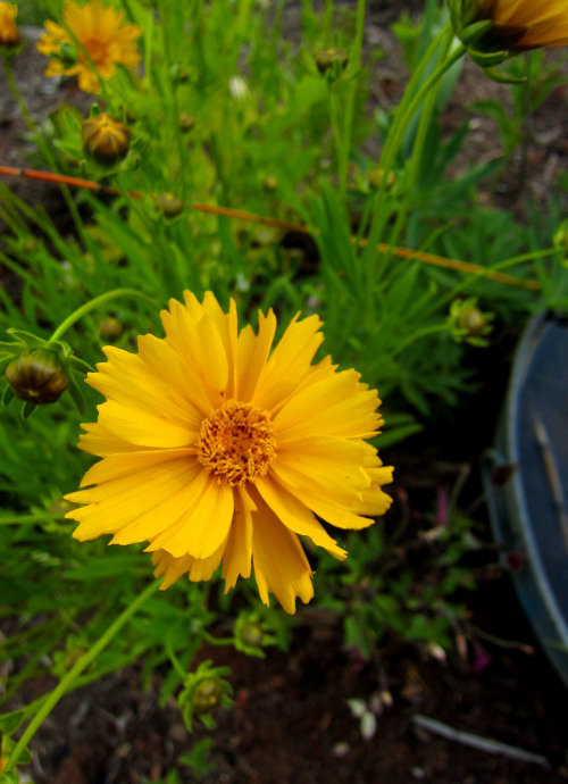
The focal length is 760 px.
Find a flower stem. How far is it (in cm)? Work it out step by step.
Location: (93, 306)
Endpoints: (49, 339), (140, 291)
Size in pixels = sqrt((140 - 49)^2 + (339 - 291)^2) = 103 px
Actual size ≈ 1.7 cm
Depth = focal length * actual size / size in pixels = 760 * 1.7 / 103 = 12.5 cm
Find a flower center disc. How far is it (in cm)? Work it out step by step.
Location: (236, 443)
Endpoints: (233, 485), (239, 403)
Size in pixels = sqrt((239 - 233)^2 + (485 - 403)^2) = 82 px
Actual size ≈ 1.4 cm
Depth = focal length * actual size / size in pixels = 760 * 1.4 / 82 = 13.0 cm
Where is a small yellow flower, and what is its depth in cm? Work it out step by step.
Location: (230, 449)
Endpoints: (84, 426), (389, 481)
Size in pixels = sqrt((389 - 84)^2 + (481 - 426)^2) = 310 px
Actual size ≈ 5.1 cm
Depth = focal length * actual size / size in pixels = 760 * 5.1 / 310 = 12.5 cm
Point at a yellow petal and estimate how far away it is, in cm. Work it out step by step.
Location: (128, 498)
Endpoints: (73, 534), (199, 467)
Size in pixels = sqrt((199 - 73)^2 + (534 - 467)^2) = 143 px
Actual size ≈ 2.3 cm
Depth = focal length * actual size / size in pixels = 760 * 2.3 / 143 = 12.2 cm
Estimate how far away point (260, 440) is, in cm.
13.3
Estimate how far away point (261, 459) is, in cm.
13.3
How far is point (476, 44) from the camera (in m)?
0.115
